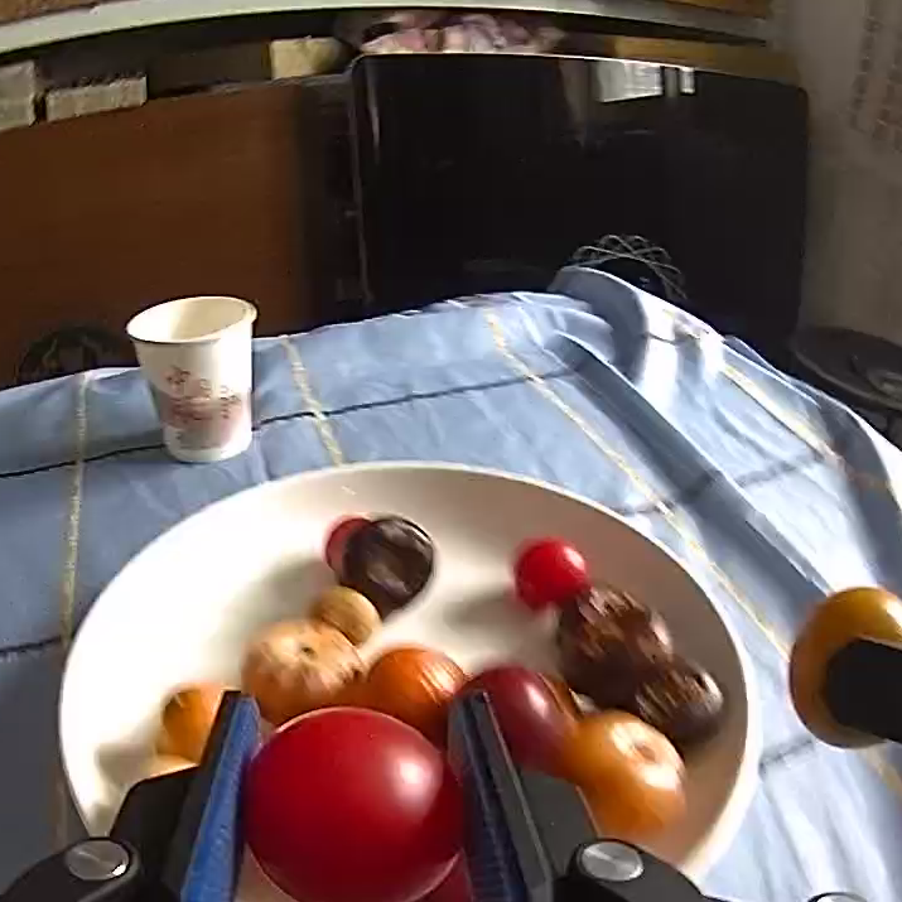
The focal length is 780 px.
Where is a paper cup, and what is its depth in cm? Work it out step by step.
Pixel: (218, 385)
Opposite edges: (148, 379), (250, 379)
Span in the image = 250 - 148 = 102 px
True span ~ 5.9 cm
Distance = focal length * true span / span in the image = 780 * 5.9 / 102 = 45.1 cm
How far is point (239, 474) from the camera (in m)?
0.45
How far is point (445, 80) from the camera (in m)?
1.06
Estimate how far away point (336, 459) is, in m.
0.45
